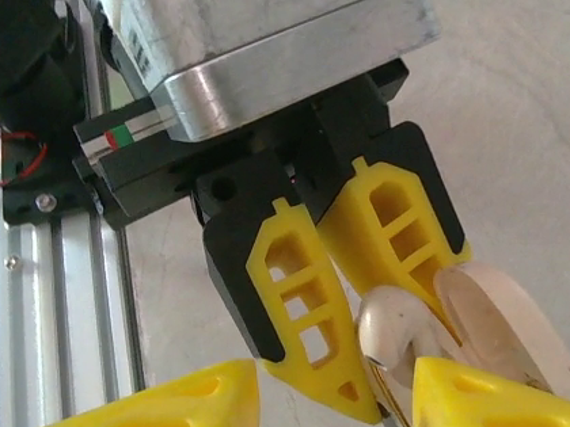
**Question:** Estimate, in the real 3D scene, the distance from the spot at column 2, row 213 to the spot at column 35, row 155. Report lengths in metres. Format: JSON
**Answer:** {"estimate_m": 0.051}

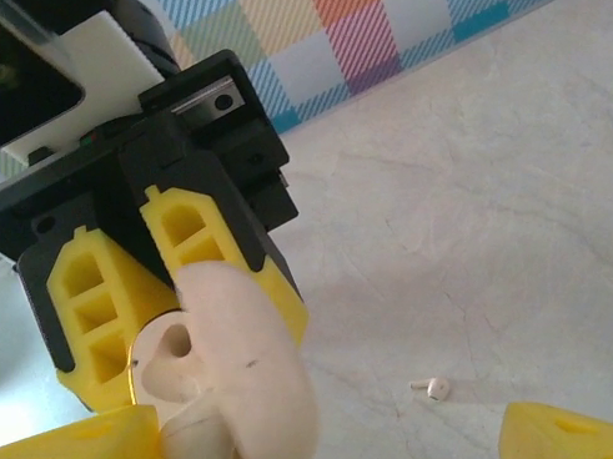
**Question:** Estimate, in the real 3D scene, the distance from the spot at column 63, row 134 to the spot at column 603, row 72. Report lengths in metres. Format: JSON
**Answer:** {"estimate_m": 0.554}

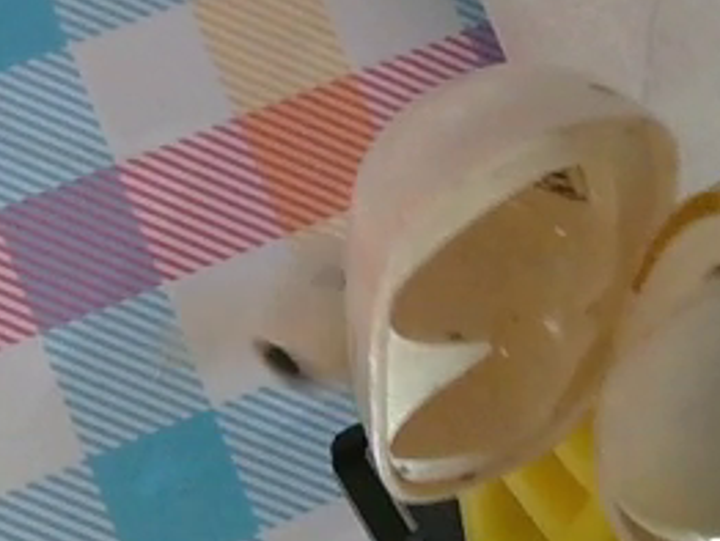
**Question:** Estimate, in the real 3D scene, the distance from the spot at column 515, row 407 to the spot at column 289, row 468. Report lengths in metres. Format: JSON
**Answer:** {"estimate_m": 0.632}

